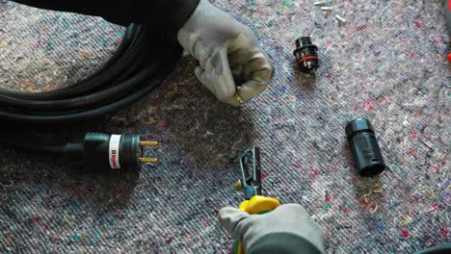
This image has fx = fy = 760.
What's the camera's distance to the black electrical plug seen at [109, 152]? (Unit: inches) 31.0 inches.
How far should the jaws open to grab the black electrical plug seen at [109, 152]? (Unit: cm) 3.6 centimetres.
